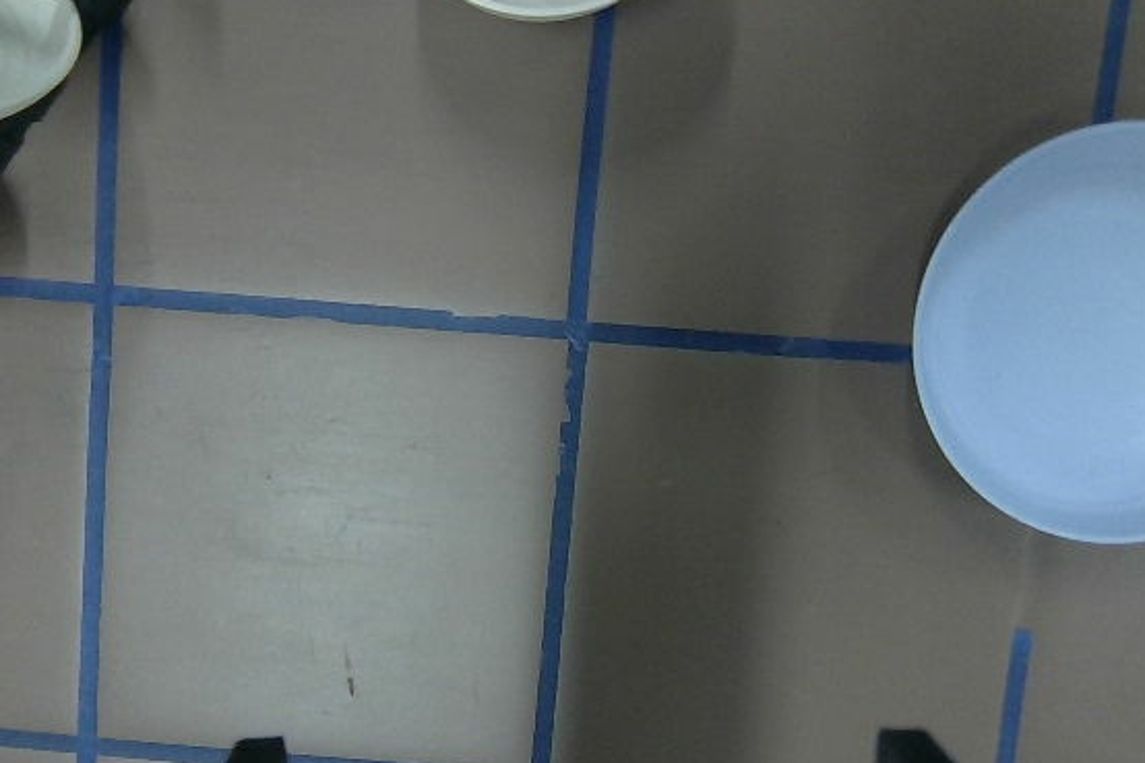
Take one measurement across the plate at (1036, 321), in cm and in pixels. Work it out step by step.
Actual size ≈ 17.9 cm
Edges: (1035, 149), (1035, 526)
Size in the image = 526 - 149 = 377 px
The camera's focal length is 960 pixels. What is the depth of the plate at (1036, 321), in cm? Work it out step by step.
Depth = focal length * actual size / size in the image = 960 * 17.9 / 377 = 45.6 cm
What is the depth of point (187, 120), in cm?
47.3
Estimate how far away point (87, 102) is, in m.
0.473
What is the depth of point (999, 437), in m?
0.478
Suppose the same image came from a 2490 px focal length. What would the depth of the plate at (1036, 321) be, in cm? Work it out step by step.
Depth = focal length * actual size / size in the image = 2490 * 17.9 / 377 = 118.2 cm
